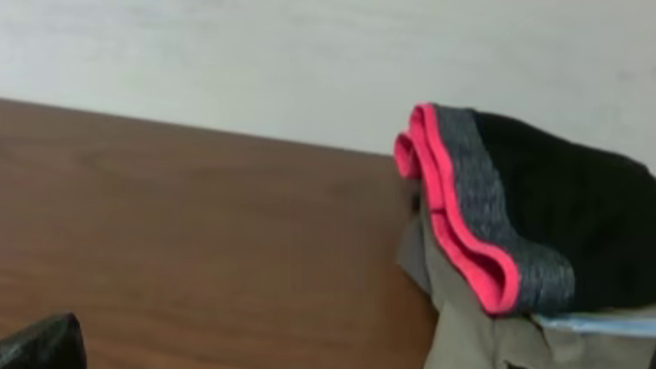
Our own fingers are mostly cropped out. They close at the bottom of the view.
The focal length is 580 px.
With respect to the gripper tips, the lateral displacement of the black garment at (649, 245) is 19.0 cm right.
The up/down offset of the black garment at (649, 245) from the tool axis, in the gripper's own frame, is 14.6 cm down.
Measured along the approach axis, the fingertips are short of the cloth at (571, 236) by 25.8 cm.
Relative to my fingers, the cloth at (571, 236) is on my right.
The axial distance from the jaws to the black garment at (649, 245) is 25.8 cm.
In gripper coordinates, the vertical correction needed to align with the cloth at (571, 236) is 13.9 cm down.
